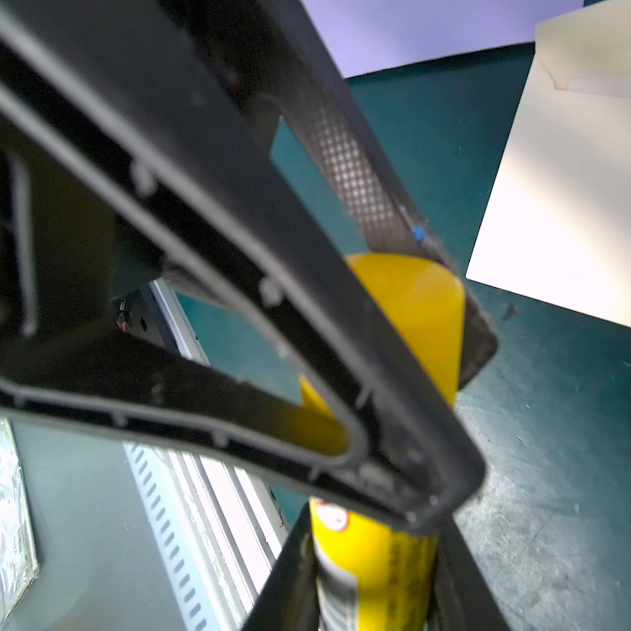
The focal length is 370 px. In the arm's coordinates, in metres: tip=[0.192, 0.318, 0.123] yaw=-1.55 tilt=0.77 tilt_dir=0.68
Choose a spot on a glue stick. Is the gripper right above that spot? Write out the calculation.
Glue stick: pixel (376, 557)
Going straight down, the gripper lands at: (382, 529)
Gap right in the picture ~ 0.011 m
Gap up in the picture ~ 0.006 m (measured in the arm's xy plane; from this camera angle, the point appears below the landing spot)
Picture right, in the arm's axes = (cos(yaw), sin(yaw)) = (cos(-1.55), sin(-1.55)) = (0.021, -1.000)
Picture up, in the arm's axes = (-sin(yaw), cos(yaw)) = (1.000, 0.021)
Move = gap right * picture right + gap up * picture up = 0.011 * (0.021, -1.000) + 0.006 * (1.000, 0.021) = (0.006, -0.011) m
New position = tip + move = (0.192, 0.318) + (0.006, -0.011) = (0.198, 0.307) m
Distance to move = sqrt(0.006**2 + (-0.011)**2) = 0.013 m
Lined up (within 0.02 m)? 0.013 < 0.02, so yes
